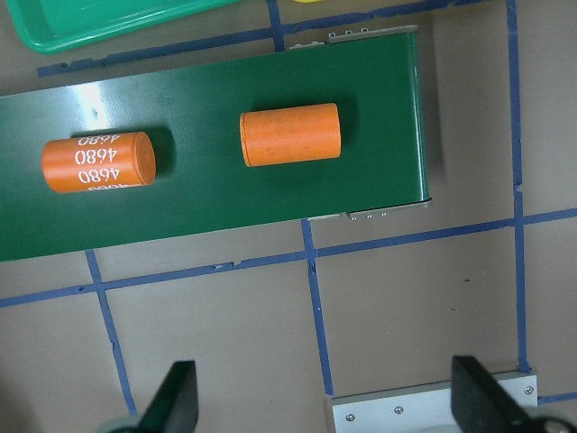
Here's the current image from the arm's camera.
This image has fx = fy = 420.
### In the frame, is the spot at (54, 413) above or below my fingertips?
below

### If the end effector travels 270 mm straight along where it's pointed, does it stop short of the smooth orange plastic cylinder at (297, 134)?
nope

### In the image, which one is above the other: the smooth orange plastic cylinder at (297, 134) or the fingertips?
the smooth orange plastic cylinder at (297, 134)

